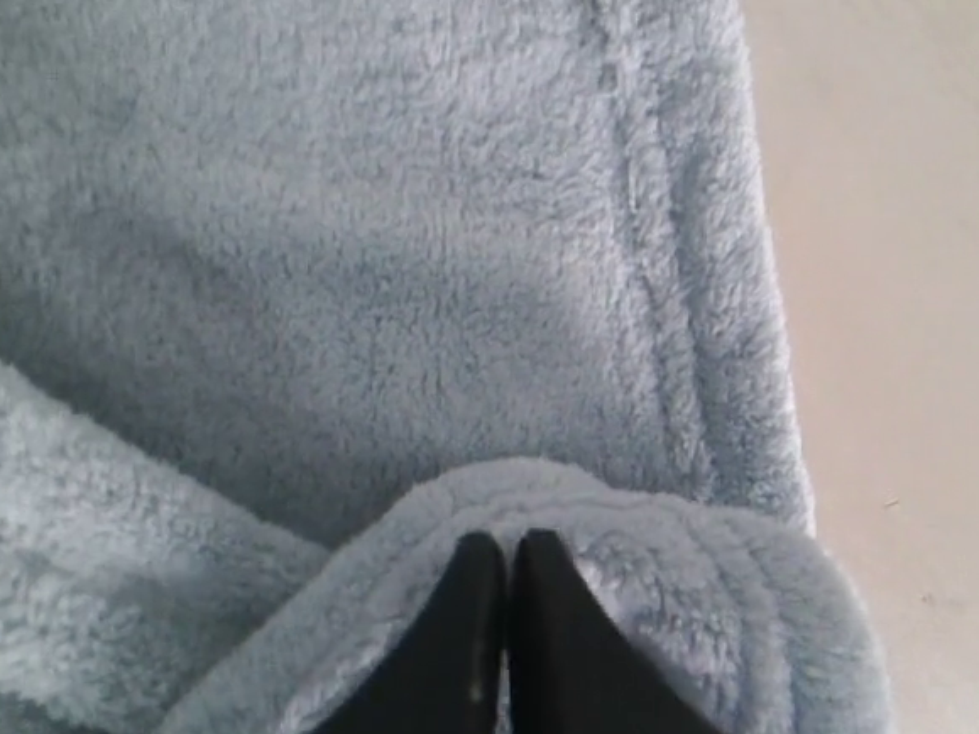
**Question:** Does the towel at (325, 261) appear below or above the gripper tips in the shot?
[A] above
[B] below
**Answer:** [A] above

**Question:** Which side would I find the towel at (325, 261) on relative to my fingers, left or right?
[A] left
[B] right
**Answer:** [A] left

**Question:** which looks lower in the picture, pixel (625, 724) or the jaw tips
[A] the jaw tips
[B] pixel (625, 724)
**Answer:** [B] pixel (625, 724)

